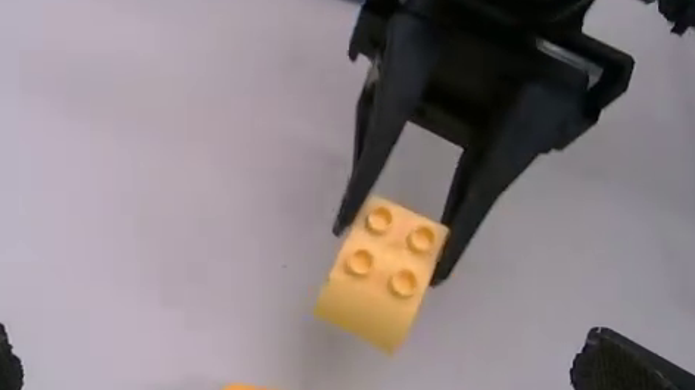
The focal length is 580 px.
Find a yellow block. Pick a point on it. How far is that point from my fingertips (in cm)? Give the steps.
Where the fingertips would meet: at (293, 358), depth ≈ 9.5 cm
Yellow block: at (377, 283), depth ≈ 18.9 cm
Ahead = object depth − fingertip depth = 18.9 − 9.5 = 9.4 cm
Right of the fingertips ≈ 2.8 cm
Down from the fingertips ≈ 0.9 cm
Total distance = √(ahead² + right² + down²) = √(9.4² + 2.8² + 0.9²) = 9.8 cm
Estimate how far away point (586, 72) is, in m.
0.202
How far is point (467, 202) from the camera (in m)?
0.193
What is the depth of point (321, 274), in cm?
29.1
